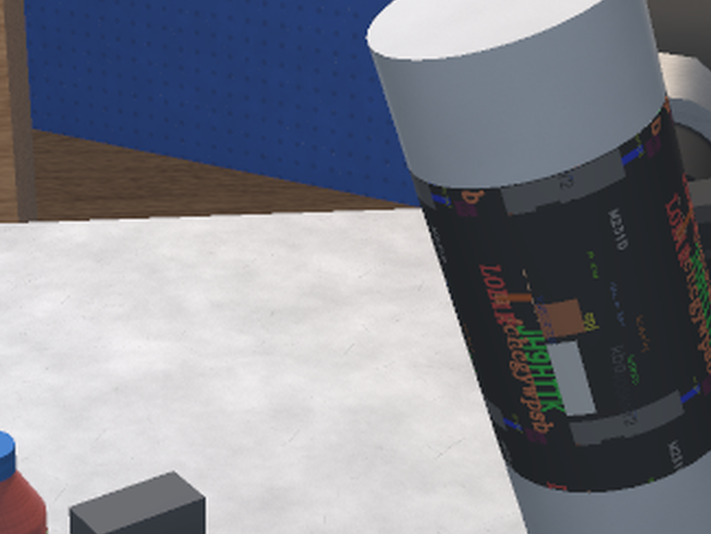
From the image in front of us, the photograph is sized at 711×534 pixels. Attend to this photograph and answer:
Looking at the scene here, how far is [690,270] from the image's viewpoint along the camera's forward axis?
1.448 feet

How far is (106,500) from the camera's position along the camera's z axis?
80.0 cm

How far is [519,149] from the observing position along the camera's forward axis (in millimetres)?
404

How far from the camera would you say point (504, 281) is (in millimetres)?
429

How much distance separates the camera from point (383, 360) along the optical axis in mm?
1032

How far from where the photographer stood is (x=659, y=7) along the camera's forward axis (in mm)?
653

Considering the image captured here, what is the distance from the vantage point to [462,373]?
101.9cm
